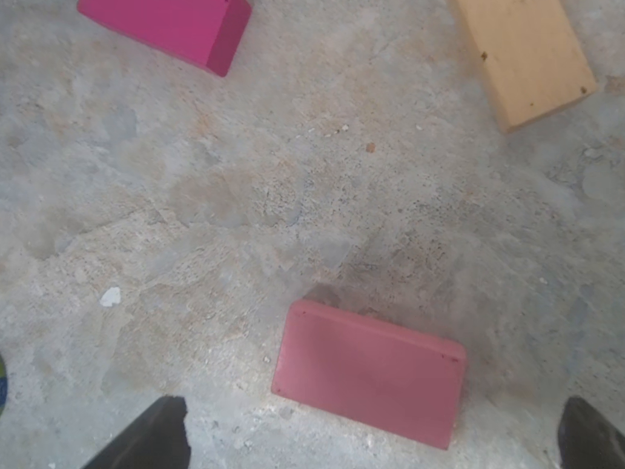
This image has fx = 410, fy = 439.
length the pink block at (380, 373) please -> 60 mm
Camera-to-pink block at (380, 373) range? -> 133 mm
